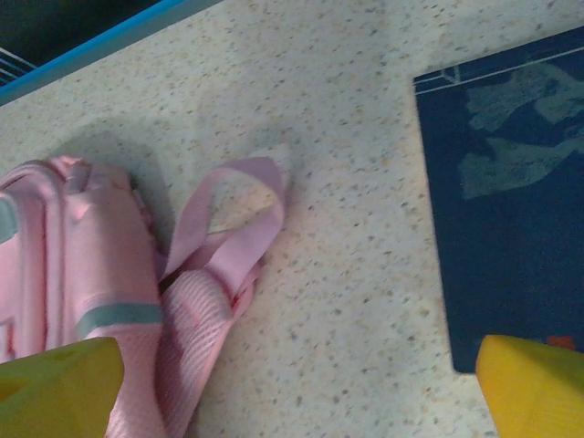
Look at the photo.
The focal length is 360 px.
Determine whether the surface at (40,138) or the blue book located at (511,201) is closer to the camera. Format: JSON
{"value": "blue book located at (511,201)"}
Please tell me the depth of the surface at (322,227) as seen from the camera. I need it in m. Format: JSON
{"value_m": 0.19}
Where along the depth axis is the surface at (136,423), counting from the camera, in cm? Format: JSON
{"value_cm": 16}
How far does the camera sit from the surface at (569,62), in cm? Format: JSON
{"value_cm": 14}
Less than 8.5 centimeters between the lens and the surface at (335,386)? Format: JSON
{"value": false}
